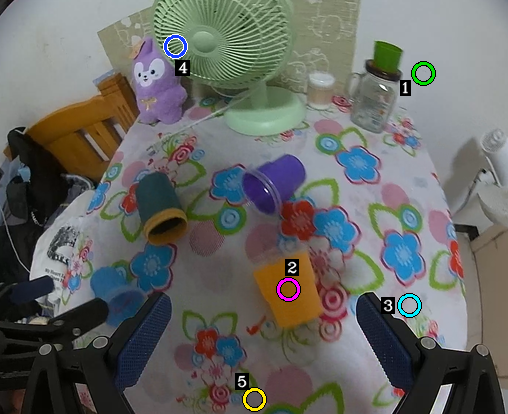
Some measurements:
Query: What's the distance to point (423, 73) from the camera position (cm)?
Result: 36.4cm
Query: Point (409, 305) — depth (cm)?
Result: 23.1cm
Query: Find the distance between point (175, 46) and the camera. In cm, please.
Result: 25.8cm
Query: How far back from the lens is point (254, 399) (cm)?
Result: 20.0cm
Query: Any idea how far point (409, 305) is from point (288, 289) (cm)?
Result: 18.3cm
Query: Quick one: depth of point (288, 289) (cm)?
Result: 21.7cm
